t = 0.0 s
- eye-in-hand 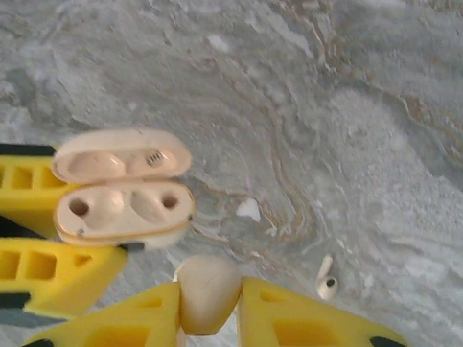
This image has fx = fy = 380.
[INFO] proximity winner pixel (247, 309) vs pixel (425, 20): Pixel (247, 309).
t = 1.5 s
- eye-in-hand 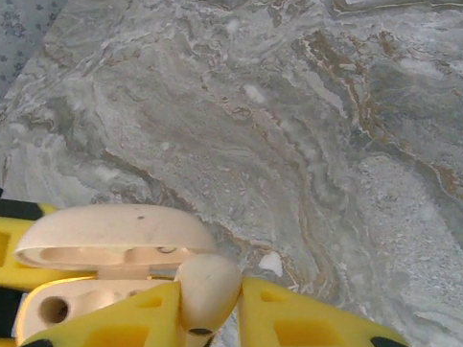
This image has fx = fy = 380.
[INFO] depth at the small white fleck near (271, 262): 32.3 cm.
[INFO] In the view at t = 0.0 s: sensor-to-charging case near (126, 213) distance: 13.2 cm.
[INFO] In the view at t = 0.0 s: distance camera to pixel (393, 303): 26.4 cm.
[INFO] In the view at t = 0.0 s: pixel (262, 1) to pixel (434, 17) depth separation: 6.8 cm.
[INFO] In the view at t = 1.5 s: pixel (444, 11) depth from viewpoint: 35.5 cm.
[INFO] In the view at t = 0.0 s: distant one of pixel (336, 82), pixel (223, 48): Pixel (223, 48).
